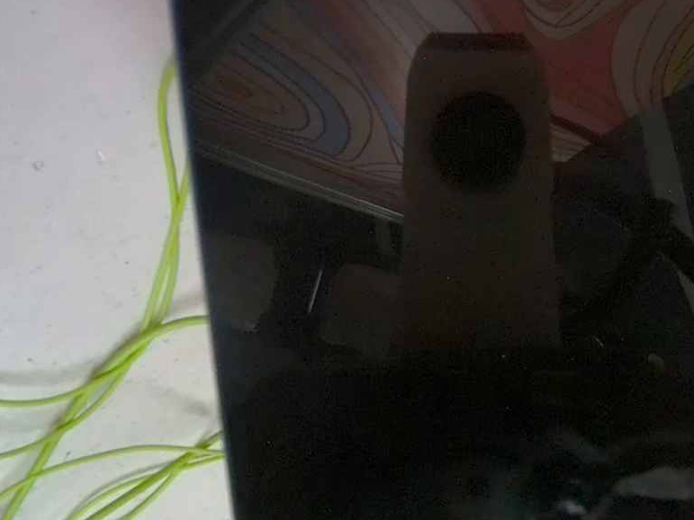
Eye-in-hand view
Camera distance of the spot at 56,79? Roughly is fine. 6 inches
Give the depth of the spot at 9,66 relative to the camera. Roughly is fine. 6 inches
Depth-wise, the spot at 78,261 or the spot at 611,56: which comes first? The spot at 611,56
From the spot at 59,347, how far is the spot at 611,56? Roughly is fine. 6 inches
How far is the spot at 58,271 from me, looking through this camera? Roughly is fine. 7 inches
